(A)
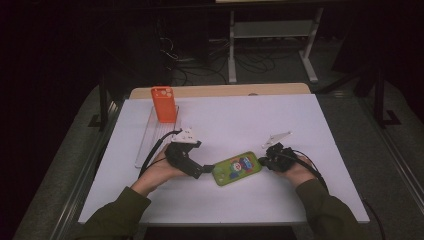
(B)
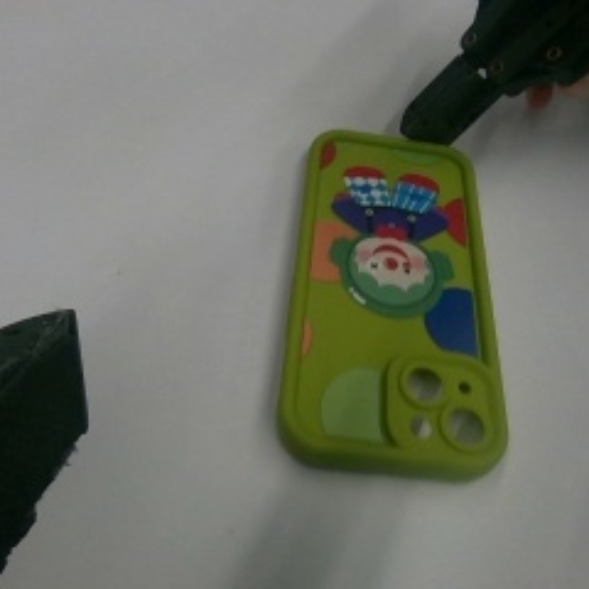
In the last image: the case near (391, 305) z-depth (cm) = 19.3
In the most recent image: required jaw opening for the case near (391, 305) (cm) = 7.3
